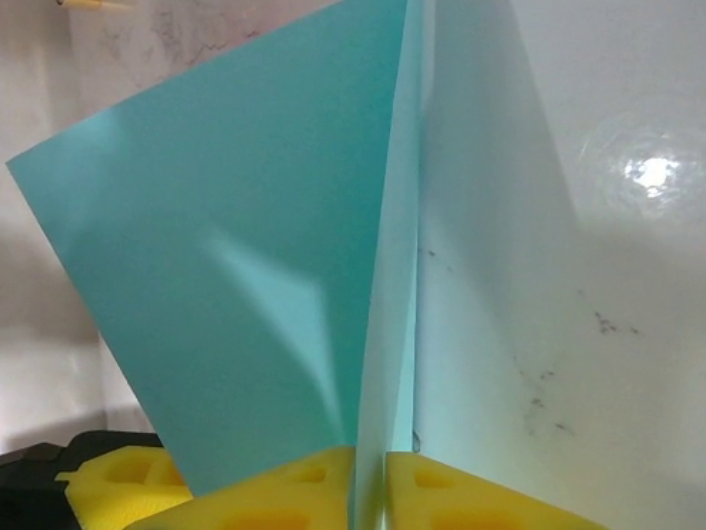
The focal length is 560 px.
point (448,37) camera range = 9.7 cm
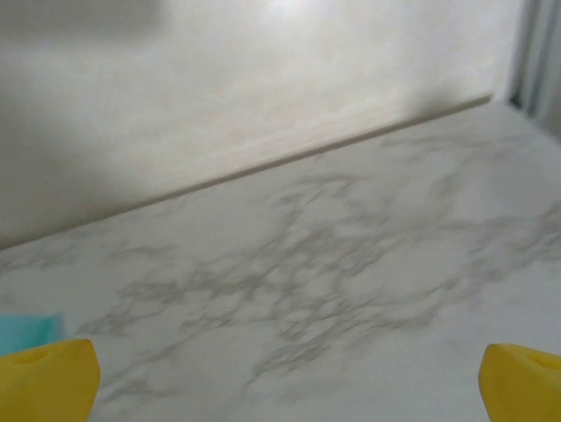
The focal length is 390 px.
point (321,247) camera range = 40.2 cm
